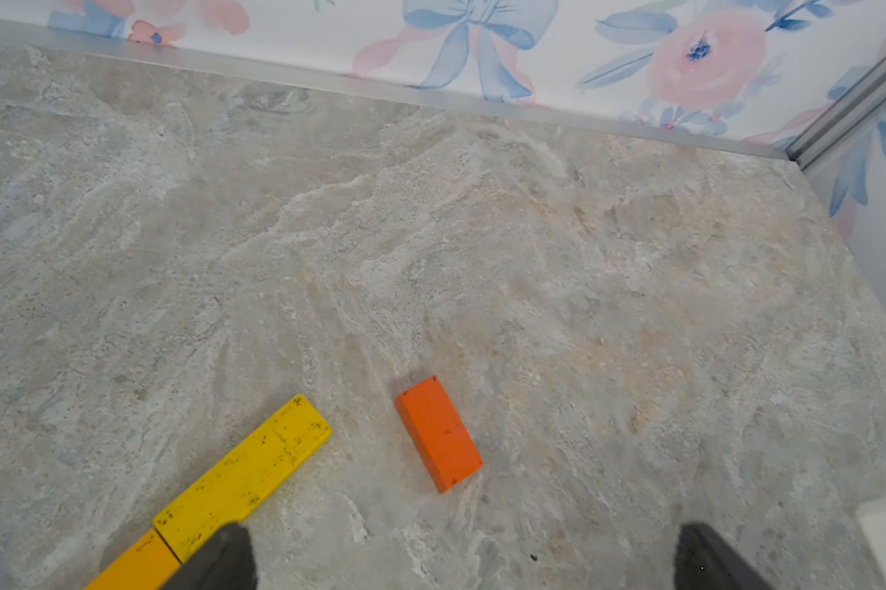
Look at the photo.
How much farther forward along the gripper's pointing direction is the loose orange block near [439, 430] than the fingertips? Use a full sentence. The fingertips would draw level with the loose orange block near [439, 430] after a forward move of 0.190 meters.
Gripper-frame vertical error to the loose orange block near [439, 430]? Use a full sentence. The up/down offset of the loose orange block near [439, 430] from the tool axis, in the gripper frame, is 0.169 meters down.
